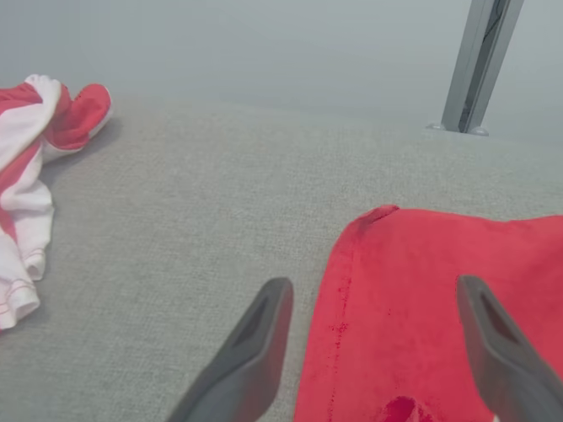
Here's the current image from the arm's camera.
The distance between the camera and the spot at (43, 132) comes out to 33 cm.
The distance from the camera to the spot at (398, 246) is 24 cm.
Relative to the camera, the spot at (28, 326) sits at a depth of 23 cm.
